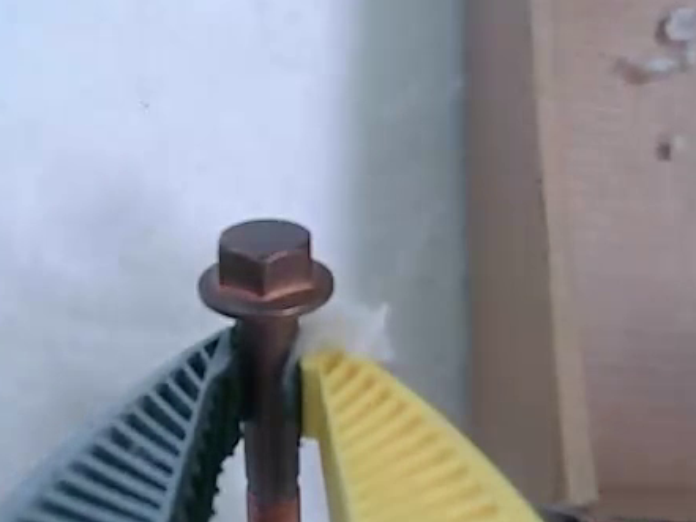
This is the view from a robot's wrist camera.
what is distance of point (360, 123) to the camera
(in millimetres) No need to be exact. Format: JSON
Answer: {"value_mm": 207}
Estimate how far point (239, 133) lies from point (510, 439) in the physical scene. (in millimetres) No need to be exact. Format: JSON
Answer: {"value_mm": 108}
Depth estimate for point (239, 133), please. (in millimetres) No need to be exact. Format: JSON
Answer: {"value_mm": 201}
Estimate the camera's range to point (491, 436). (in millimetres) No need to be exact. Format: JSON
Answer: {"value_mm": 168}
